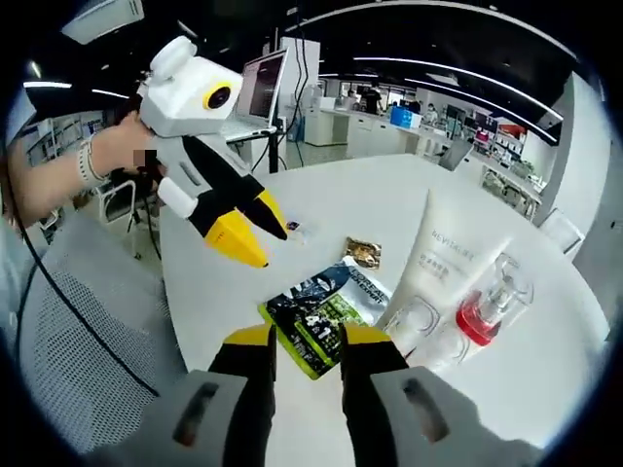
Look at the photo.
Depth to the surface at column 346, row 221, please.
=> 401 millimetres
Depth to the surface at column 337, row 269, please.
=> 295 millimetres
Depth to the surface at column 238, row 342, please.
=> 82 millimetres
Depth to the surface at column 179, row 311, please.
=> 218 millimetres
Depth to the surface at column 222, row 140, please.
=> 178 millimetres
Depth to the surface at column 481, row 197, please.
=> 621 millimetres
